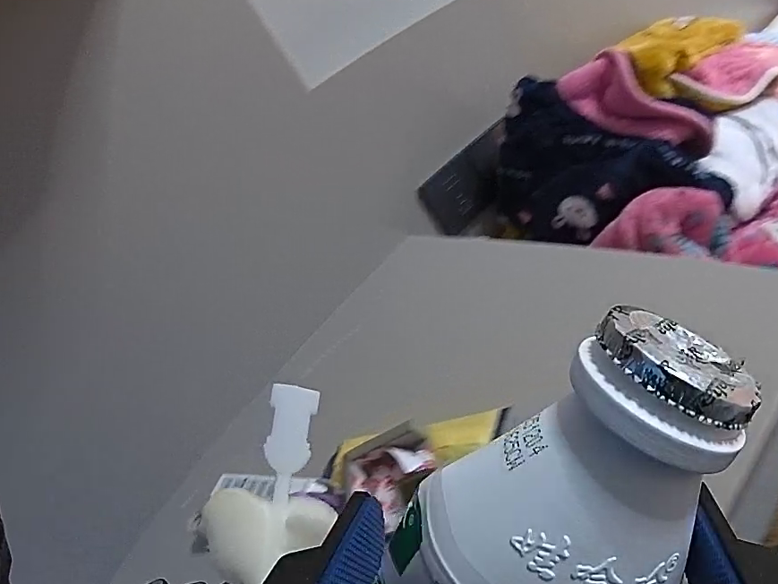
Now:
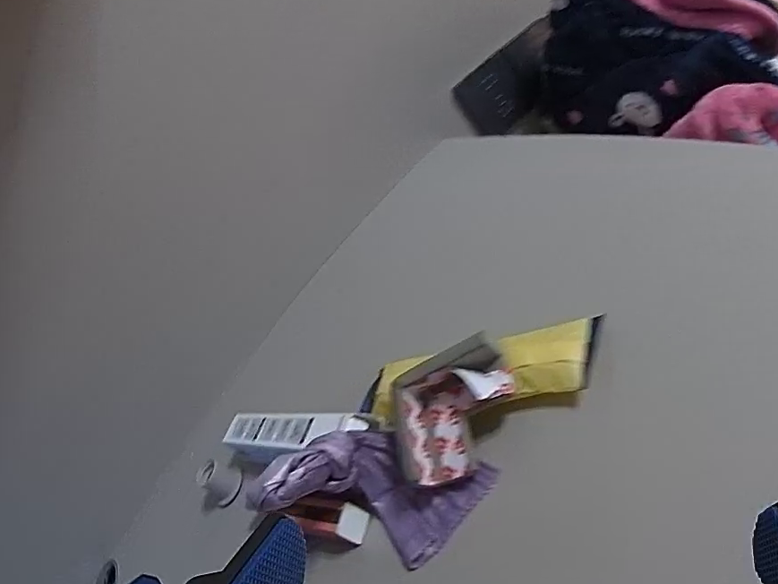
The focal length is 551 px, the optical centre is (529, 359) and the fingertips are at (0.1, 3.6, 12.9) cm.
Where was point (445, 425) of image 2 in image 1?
[383, 491]
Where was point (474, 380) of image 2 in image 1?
[404, 457]
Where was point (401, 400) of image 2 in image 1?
[349, 470]
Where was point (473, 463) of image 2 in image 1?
[403, 522]
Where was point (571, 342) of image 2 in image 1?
[483, 428]
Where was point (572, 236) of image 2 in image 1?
[497, 337]
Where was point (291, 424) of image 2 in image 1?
[267, 484]
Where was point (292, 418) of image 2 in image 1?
[268, 480]
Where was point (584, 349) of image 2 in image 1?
[491, 435]
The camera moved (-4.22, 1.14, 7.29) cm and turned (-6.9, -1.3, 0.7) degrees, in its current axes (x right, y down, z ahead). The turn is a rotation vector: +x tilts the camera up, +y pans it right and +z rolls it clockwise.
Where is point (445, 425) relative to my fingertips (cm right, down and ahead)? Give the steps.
Same point in image 1: (383, 491)
Lens distortion: too large to triangulate
Depth by eye: about 27.1 cm
Right of the camera = (x - centre x) * depth / focal length = (445 - 529) * 27.1 / 551 = -4.1 cm
Down from the camera = (y - centre y) * depth / focal length = (425 - 359) * 27.1 / 551 = 3.2 cm
Offset = (right, down, depth) - fingertips = (-4.1, 3.2, 27.1) - (0.1, 3.6, 12.9) = (-4.2, -0.4, 14.2) cm
Between the fingers? no
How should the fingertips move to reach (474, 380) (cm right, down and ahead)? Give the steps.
Same point in image 1: (404, 457)
Lens distortion: too large to triangulate
Depth by eye: about 25.9 cm
Right of the camera = (x - centre x) * depth / focal length = (474 - 529) * 25.9 / 551 = -2.6 cm
Down from the camera = (y - centre y) * depth / focal length = (380 - 359) * 25.9 / 551 = 1.0 cm
Offset = (right, down, depth) - fingertips = (-2.6, 1.0, 25.9) - (0.1, 3.6, 12.9) = (-2.7, -2.6, 13.0) cm
Between the fingers? no
